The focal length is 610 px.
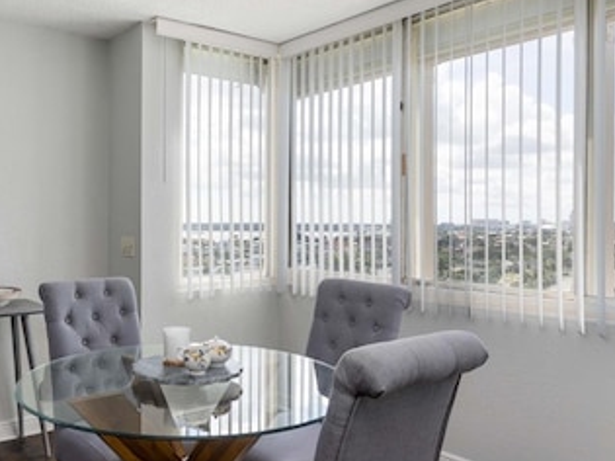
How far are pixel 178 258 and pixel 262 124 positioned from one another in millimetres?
1084

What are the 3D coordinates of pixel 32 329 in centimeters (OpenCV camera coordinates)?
(-162, 58, 337)

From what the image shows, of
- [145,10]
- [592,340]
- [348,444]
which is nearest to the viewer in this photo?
[348,444]

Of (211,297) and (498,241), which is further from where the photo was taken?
(211,297)

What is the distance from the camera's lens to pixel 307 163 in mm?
3922

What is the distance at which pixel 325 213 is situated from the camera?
3.80m

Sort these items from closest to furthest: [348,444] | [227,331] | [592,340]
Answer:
1. [348,444]
2. [592,340]
3. [227,331]

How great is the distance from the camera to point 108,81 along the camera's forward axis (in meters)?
3.77

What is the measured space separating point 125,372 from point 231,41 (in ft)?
7.88

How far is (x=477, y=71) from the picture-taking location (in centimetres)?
306

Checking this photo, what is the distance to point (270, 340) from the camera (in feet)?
13.5

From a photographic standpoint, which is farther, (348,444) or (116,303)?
(116,303)

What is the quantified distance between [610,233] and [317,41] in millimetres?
1998

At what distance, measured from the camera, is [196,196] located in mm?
3719

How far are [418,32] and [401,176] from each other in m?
0.76

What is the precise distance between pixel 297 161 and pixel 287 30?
81 centimetres

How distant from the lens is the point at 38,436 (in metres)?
3.32

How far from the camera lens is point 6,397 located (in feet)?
10.8

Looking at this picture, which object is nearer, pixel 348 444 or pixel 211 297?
pixel 348 444

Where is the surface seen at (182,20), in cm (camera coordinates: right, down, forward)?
(-74, -122, 348)

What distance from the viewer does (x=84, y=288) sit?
269cm

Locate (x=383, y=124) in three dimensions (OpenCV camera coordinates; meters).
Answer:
(0.40, -0.59, 3.48)

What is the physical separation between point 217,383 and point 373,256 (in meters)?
1.68
